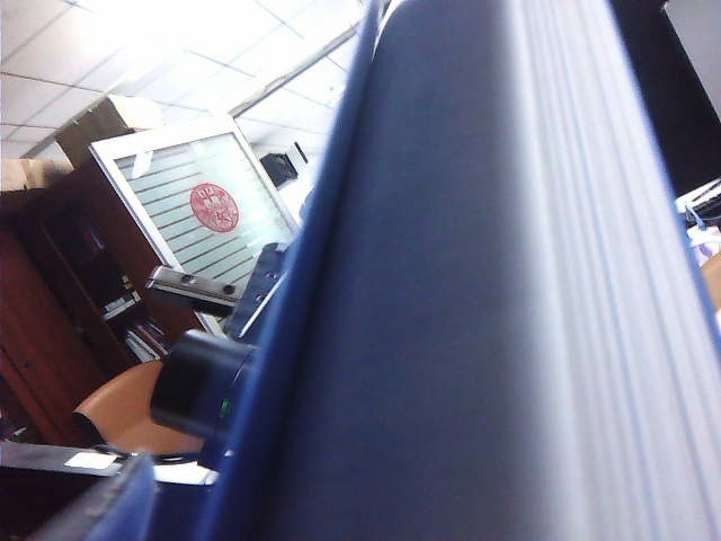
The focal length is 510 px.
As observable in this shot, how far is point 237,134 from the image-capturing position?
9.036ft

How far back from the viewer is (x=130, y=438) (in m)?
2.268

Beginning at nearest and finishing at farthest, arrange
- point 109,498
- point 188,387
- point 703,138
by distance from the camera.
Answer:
point 109,498, point 188,387, point 703,138

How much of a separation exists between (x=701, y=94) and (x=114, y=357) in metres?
2.970

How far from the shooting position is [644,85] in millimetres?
879

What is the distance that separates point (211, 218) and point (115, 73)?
149.7 centimetres

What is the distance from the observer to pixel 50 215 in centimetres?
278.2

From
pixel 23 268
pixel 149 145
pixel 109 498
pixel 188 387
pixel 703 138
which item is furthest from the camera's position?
pixel 23 268

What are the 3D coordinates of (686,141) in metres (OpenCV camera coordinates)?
(0.549, -0.219, 0.885)

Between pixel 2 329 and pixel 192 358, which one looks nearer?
pixel 192 358

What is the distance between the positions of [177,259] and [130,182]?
1.215 feet

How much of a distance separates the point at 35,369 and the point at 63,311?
370mm

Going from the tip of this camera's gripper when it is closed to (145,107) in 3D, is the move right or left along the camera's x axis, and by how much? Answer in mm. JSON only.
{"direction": "left", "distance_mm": 1113}

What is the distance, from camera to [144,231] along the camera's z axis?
2091 mm

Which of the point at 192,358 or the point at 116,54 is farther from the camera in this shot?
the point at 116,54

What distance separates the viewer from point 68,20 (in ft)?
8.569

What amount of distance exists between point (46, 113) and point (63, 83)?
10.99 inches

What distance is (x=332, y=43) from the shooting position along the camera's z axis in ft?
8.705

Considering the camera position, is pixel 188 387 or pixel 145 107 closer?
pixel 188 387

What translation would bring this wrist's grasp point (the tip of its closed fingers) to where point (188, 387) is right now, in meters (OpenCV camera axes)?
(-0.090, 0.028, 0.189)

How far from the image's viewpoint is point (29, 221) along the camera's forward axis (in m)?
2.830

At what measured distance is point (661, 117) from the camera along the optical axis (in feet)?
2.901

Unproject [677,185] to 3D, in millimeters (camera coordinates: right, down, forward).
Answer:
(548, -147, 909)

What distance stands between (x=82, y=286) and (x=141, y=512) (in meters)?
3.142

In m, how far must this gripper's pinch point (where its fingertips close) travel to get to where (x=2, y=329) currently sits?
3.184

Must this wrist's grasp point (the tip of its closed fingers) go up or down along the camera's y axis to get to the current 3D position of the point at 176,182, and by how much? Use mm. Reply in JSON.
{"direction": "up", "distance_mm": 427}

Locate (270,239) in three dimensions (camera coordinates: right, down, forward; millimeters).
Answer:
(-491, -150, 2614)
